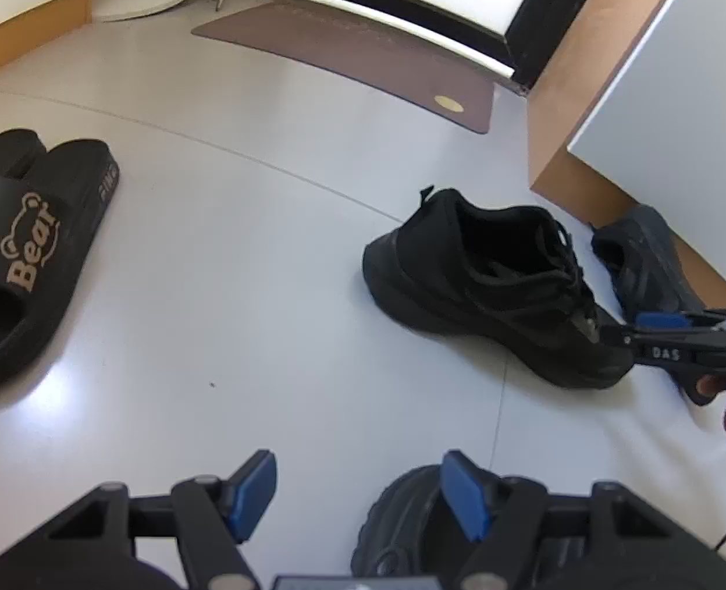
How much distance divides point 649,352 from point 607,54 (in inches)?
19.06

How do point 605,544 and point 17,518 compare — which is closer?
point 605,544

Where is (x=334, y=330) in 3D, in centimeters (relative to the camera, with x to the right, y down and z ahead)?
(-2.3, 2.8, 34.7)

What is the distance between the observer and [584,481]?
0.330m

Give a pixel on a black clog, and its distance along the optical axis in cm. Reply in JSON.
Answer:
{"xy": [409, 535], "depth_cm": 20.6}

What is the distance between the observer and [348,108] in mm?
592

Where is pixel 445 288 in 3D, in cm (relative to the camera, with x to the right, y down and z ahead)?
(6.4, -0.6, 33.1)

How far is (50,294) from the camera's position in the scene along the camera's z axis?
0.257 metres

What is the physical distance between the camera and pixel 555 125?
1.995 feet

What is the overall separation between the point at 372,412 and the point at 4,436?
27.8cm

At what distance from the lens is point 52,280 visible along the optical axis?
0.857ft

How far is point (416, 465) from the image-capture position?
0.296 meters

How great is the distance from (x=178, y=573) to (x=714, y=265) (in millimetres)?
800

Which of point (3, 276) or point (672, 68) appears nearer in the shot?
point (3, 276)

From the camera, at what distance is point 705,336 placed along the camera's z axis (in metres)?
0.214

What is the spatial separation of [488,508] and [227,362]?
0.248 metres

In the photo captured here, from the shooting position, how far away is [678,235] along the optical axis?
21.13 inches

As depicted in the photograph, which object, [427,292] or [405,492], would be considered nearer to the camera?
[405,492]
